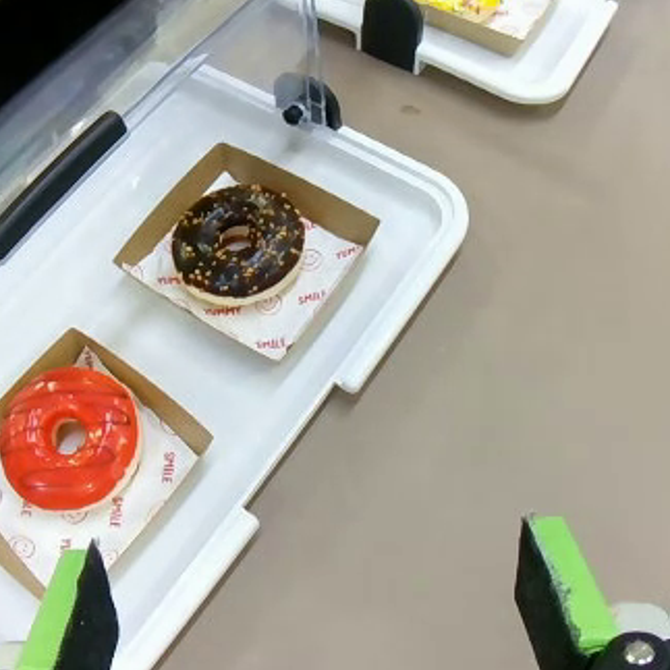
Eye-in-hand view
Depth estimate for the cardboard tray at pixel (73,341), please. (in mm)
487 millimeters.
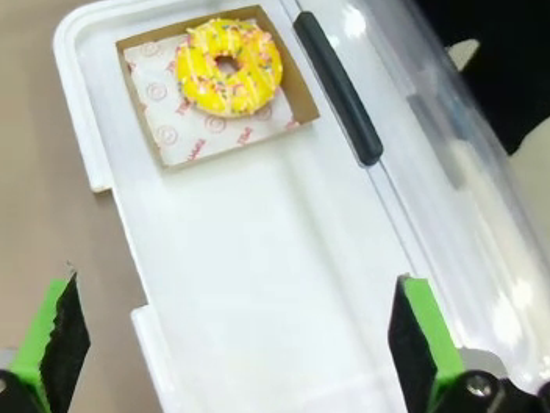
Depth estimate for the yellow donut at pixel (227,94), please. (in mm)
481 millimeters.
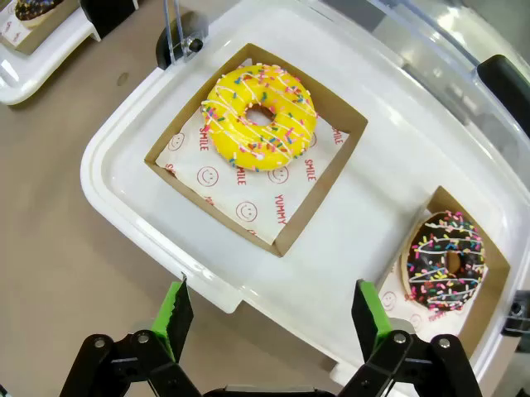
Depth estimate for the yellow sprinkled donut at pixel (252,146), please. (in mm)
225 millimeters.
